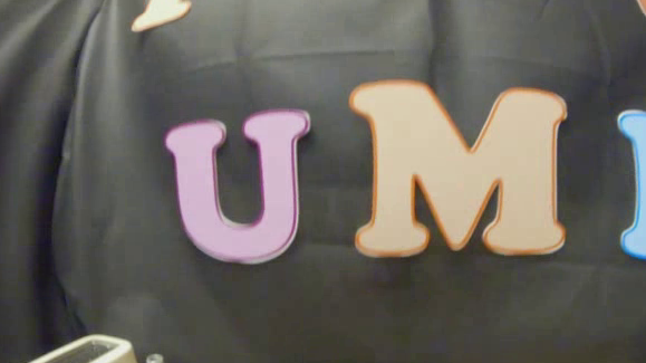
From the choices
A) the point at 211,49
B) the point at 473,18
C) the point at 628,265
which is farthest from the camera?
the point at 211,49

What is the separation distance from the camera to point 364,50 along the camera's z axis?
24.45 inches

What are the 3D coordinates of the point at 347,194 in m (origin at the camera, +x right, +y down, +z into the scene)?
(0.040, 0.024, 0.604)

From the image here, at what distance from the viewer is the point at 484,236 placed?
1.792 ft

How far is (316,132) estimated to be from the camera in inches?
24.56

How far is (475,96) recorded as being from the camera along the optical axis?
0.568 meters

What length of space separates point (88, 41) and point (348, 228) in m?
0.934

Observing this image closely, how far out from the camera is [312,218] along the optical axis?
0.615 metres

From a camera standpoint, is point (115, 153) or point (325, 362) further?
point (115, 153)

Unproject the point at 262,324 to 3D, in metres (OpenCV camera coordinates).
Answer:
(-0.115, 0.300, 0.624)

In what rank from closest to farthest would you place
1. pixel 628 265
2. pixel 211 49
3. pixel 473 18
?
1. pixel 628 265
2. pixel 473 18
3. pixel 211 49

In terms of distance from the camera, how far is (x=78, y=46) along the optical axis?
2.647 feet

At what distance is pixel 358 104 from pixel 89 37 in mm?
826

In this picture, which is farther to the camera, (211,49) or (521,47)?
(211,49)

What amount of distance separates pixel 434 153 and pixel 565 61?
34.5cm

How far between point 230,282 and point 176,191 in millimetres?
233

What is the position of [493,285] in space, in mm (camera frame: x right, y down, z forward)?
(285, 184, 536)

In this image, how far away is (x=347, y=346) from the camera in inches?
23.01

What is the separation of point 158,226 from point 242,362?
363mm

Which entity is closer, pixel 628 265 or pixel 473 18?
pixel 628 265

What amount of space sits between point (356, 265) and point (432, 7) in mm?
572

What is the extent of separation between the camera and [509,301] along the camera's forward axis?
1.728 feet

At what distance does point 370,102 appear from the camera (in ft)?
1.966
